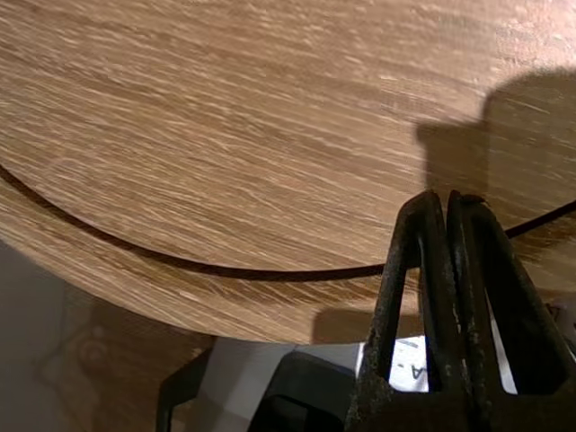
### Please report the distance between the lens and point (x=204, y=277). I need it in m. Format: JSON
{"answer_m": 0.191}

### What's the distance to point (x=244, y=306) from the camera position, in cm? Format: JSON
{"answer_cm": 18.2}

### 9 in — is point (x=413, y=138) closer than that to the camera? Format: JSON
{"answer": true}

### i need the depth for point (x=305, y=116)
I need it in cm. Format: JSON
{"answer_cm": 16.3}

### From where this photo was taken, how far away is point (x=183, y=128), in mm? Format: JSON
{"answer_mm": 184}

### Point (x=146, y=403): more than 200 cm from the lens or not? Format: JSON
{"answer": false}

